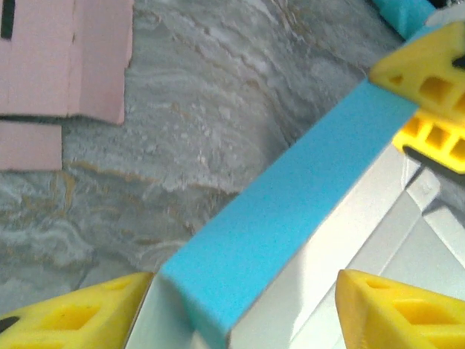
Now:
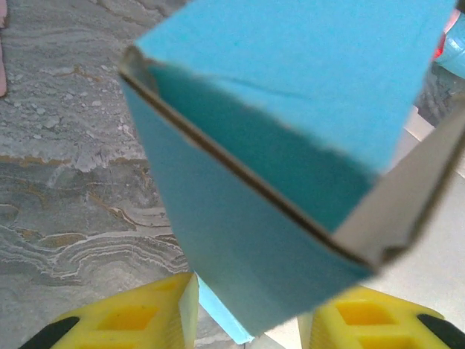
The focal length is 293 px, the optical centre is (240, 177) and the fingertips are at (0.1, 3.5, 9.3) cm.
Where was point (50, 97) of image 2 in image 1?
[152, 127]
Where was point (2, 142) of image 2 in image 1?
[116, 160]
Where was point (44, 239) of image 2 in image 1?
[135, 239]
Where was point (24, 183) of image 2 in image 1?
[127, 194]
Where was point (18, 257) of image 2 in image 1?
[116, 249]
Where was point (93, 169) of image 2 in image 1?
[175, 189]
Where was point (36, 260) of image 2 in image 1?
[128, 253]
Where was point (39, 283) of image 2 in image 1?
[128, 271]
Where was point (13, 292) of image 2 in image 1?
[110, 273]
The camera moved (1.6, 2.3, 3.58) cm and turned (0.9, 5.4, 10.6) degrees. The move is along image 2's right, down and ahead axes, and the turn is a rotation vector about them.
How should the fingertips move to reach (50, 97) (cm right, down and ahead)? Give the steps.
Match in image 1: (152, 127)
Lens distortion: small
Corrected for the turn = (152, 127) rotated by (-0.9, -5.4, -10.6) degrees = (114, 150)
Parallax in x = 114 - 50 = 64 px
Pixels from centre = 114 - 240 = -126 px
Depth = (focal length * move right - pixels from centre * move ahead) / parallax = (293 * 1.6 - (-126) * 3.58) / 64 = (468.8 - (-451.08)) / 64 = 919.88 / 64 = 14.4 cm
Right of the camera ~ -9.5 cm
Down from the camera ~ -4.0 cm
From the fingertips = (right, down, depth) - fingertips = (-9.5, -4.0, 14.4) - (0.1, 3.5, 9.3) = (-9.6, -7.5, 5.1) cm
Is that point where the fingertips would close? no
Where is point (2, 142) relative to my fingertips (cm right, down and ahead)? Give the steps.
Match in image 1: (116, 160)
Lens distortion: small
Corrected for the turn = (116, 160) rotated by (-0.9, -5.4, -10.6) degrees = (82, 191)
Parallax in x = 82 - 2 = 80 px
Pixels from centre = 82 - 240 = -158 px
Depth = (focal length * move right - pixels from centre * move ahead) / parallax = (293 * 1.6 - (-158) * 3.58) / 80 = (468.8 - (-565.64)) / 80 = 1034.44 / 80 = 12.9 cm
Right of the camera = (x - centre x) * depth / focal length = (2 - 240) * 12.9 / 293 = -10.5 cm
Down from the camera = (y - centre y) * depth / focal length = (142 - 177) * 12.9 / 293 = -1.5 cm
From the fingertips = (right, down, depth) - fingertips = (-10.5, -1.5, 12.9) - (0.1, 3.5, 9.3) = (-10.6, -5.0, 3.6) cm
Is that point where the fingertips would close? no
